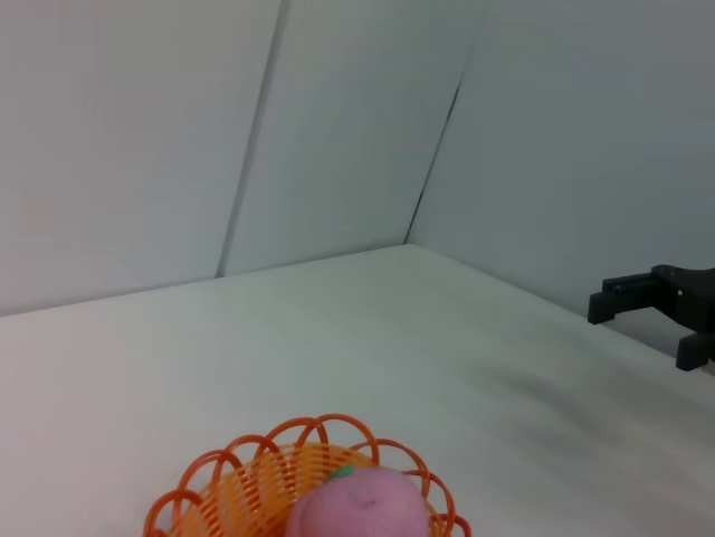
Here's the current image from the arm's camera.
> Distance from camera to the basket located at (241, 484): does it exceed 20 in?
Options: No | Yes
No
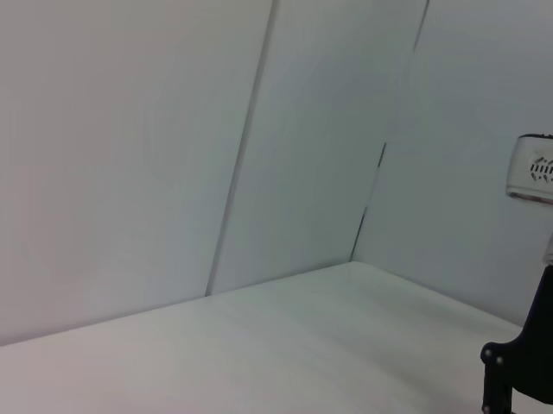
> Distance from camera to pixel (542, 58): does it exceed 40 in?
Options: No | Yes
No
